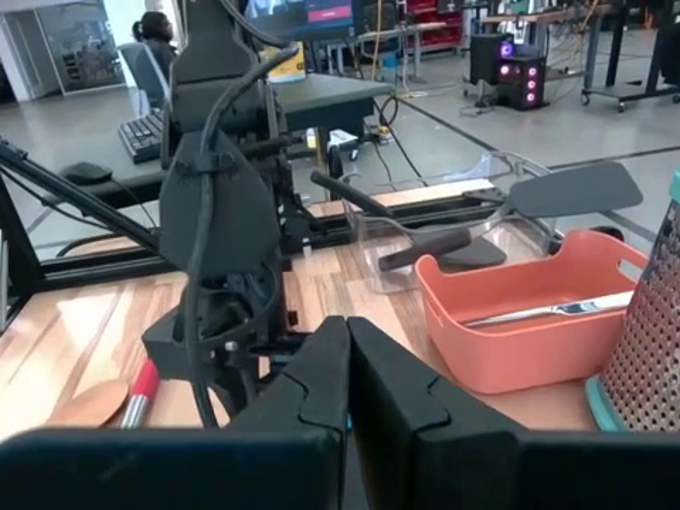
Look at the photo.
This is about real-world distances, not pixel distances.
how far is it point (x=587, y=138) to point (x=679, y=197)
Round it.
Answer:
375cm
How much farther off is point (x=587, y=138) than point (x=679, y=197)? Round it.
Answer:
327cm
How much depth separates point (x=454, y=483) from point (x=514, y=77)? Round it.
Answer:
439cm
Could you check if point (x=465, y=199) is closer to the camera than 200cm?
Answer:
yes
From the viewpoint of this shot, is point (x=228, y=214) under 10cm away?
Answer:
no
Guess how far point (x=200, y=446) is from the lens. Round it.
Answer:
3cm
